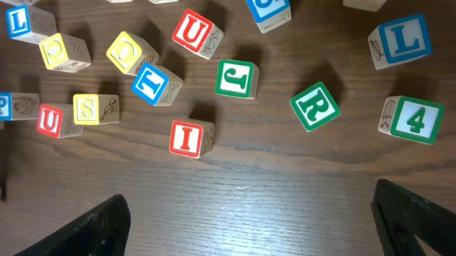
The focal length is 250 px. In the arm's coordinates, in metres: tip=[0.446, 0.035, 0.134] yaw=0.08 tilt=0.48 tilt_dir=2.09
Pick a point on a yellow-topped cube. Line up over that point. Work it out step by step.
Yellow-topped cube: at (96, 107)
Where the gripper would land: (275, 155)
Error right in the picture ≈ -0.171 m
Error up in the picture ≈ 0.044 m
Picture right, in the arm's axes = (cos(yaw), sin(yaw)) = (cos(0.08), sin(0.08)) = (0.997, 0.080)
Picture up, in the arm's axes = (-sin(yaw), cos(yaw)) = (-0.080, 0.997)
Move = error right × picture right + error up × picture up = -0.171 × (0.997, 0.080) + 0.044 × (-0.080, 0.997) = (-0.174, 0.030) m
New position = tip + move = (0.446, 0.035) + (-0.174, 0.030) = (0.272, 0.065) m
Distance to move = √((-0.174)² + 0.030²) = 0.177 m
Lined up before moving (within 0.02 m)? 0.177 ≥ 0.02, so no
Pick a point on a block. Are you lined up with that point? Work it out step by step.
Block: at (314, 104)
Where the gripper would land: (275, 155)
Error right in the picture ≈ 0.033 m
Error up in the picture ≈ 0.047 m
Picture right, in the arm's axes = (cos(yaw), sin(yaw)) = (cos(0.08), sin(0.08)) = (0.997, 0.080)
Picture up, in the arm's axes = (-sin(yaw), cos(yaw)) = (-0.080, 0.997)
Move = error right × picture right + error up × picture up = 0.033 × (0.997, 0.080) + 0.047 × (-0.080, 0.997) = (0.029, 0.049) m
New position = tip + move = (0.446, 0.035) + (0.029, 0.049) = (0.475, 0.084) m
Distance to move = √(0.029² + 0.049²) = 0.057 m
Lined up (within 0.02 m)? 0.057 ≥ 0.02, so no
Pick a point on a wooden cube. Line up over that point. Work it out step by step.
Wooden cube: at (412, 115)
Where the gripper would land: (275, 155)
Error right in the picture ≈ 0.101 m
Error up in the picture ≈ 0.038 m
Picture right, in the arm's axes = (cos(yaw), sin(yaw)) = (cos(0.08), sin(0.08)) = (0.997, 0.080)
Picture up, in the arm's axes = (-sin(yaw), cos(yaw)) = (-0.080, 0.997)
Move = error right × picture right + error up × picture up = 0.101 × (0.997, 0.080) + 0.038 × (-0.080, 0.997) = (0.098, 0.046) m
New position = tip + move = (0.446, 0.035) + (0.098, 0.046) = (0.544, 0.081) m
Distance to move = √(0.098² + 0.046²) = 0.108 m
Lined up before moving (within 0.02 m)? 0.108 ≥ 0.02, so no
